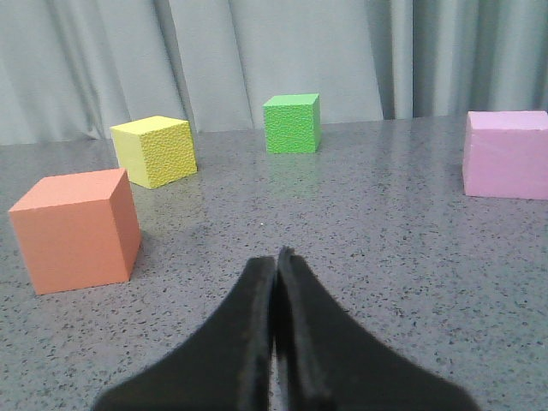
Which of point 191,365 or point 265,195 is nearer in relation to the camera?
point 191,365

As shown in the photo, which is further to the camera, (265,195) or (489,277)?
(265,195)

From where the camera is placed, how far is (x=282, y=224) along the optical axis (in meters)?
0.34

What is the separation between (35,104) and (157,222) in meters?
0.42

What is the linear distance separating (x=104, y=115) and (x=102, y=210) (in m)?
0.44

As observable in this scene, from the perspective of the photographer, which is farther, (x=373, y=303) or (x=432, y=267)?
(x=432, y=267)

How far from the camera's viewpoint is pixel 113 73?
2.083 feet

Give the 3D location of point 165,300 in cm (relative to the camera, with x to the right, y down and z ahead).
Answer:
(-6.8, 7.1, 26.2)

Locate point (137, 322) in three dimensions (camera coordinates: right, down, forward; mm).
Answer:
(-80, 79, 245)

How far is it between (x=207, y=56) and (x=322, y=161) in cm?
24.5

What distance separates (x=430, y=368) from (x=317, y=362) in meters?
0.16

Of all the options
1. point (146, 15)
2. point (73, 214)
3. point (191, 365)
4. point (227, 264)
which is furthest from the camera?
point (146, 15)

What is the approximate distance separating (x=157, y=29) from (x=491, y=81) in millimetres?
492

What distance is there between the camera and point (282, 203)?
0.38 m

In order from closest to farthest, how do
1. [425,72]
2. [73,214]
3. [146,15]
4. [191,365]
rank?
[191,365] < [73,214] < [146,15] < [425,72]

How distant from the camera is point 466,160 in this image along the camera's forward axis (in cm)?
37.8

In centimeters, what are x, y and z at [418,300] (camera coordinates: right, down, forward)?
(8.2, 6.5, 24.1)

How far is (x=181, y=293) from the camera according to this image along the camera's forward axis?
0.878 ft

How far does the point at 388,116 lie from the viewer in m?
0.64

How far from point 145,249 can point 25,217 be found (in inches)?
3.53

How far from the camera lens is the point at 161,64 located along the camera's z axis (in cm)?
61.3

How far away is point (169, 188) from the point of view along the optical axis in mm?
438

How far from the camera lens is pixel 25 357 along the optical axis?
22.7cm
